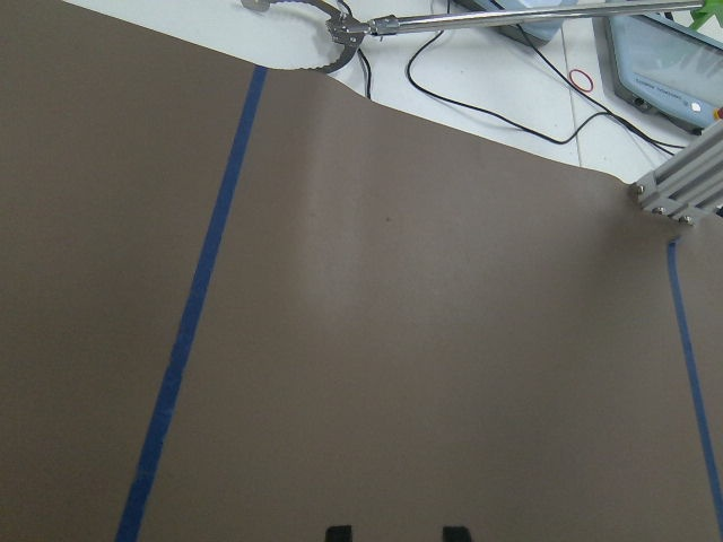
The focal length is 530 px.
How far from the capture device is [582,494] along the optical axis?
351mm

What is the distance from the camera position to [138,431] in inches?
11.19

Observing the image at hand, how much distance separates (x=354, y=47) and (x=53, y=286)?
16.69 inches

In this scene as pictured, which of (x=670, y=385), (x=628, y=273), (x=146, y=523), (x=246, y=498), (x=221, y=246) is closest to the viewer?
(x=146, y=523)

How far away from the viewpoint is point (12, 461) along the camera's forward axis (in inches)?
10.25

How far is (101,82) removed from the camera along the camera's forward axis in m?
0.371

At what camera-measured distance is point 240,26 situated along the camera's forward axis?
1.907 ft

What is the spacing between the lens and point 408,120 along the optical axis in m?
0.452

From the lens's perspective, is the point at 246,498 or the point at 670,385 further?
the point at 670,385

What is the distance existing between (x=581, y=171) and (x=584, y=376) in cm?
20.7

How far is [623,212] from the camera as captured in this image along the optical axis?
49.1 cm

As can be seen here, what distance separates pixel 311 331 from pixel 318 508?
4.16 inches

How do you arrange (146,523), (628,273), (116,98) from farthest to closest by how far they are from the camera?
(628,273) → (116,98) → (146,523)

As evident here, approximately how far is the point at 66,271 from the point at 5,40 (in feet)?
0.607

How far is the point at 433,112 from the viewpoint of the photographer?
0.623m

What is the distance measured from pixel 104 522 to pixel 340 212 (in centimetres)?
24.0

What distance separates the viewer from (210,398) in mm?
304

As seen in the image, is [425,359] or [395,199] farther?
[395,199]

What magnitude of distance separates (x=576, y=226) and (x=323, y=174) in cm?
23.0

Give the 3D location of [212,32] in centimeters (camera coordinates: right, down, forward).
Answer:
(-16.0, -26.1, 56.5)

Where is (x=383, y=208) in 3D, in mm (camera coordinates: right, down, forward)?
(16, -51, 404)

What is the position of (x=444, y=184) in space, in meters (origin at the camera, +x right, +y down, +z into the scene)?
(0.068, -0.074, 0.435)

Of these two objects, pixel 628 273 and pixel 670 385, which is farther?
pixel 628 273
